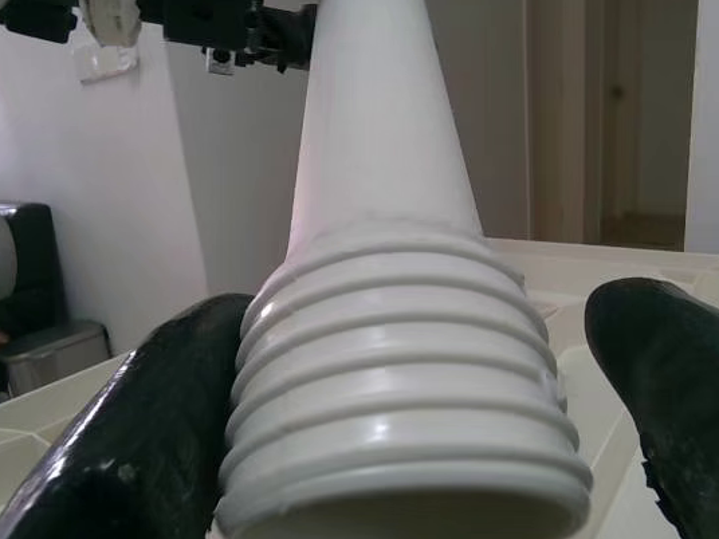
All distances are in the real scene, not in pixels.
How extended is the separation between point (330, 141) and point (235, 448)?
0.054 meters

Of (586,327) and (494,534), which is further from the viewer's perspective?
(586,327)

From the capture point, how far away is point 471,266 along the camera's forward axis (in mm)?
68

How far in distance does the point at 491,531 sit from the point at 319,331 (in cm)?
3.3

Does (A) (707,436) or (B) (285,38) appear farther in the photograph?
(B) (285,38)

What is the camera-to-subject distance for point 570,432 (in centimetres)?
6.3

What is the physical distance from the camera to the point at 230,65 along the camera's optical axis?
0.678 feet

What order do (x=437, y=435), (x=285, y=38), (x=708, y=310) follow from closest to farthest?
1. (x=437, y=435)
2. (x=708, y=310)
3. (x=285, y=38)

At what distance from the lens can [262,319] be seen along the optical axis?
2.84 inches

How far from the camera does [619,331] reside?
0.285 feet

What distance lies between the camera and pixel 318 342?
6.4 centimetres

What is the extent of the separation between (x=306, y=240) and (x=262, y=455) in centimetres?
3.0

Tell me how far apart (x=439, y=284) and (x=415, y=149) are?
0.030 meters

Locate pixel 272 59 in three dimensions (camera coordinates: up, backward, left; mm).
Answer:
(80, -206, 33)

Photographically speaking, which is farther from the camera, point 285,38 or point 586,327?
point 285,38

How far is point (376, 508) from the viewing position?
6.3cm

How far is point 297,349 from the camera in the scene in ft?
0.213

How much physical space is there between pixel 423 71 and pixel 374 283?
58 mm

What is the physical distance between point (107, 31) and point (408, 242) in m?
0.155

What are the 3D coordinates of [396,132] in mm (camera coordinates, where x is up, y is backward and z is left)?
(23, -90, -6)

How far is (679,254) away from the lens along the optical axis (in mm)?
450

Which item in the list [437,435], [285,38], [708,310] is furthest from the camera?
[285,38]

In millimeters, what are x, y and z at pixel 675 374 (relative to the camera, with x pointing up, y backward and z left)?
(-14, -72, -43)
